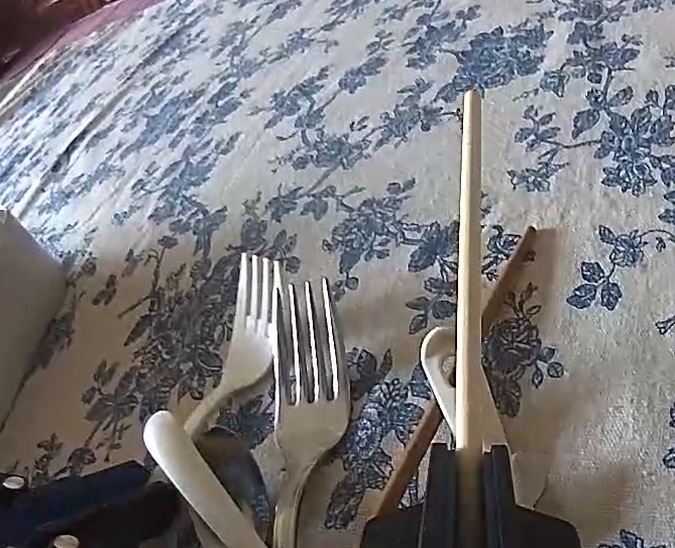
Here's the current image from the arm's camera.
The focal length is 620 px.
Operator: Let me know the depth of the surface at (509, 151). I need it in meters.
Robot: roughly 0.240 m
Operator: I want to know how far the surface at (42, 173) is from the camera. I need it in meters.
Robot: roughly 0.470 m
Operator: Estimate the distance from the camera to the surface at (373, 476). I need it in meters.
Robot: roughly 0.173 m
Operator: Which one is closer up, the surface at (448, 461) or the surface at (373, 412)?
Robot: the surface at (448, 461)
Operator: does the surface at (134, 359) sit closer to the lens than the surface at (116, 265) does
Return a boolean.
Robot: true
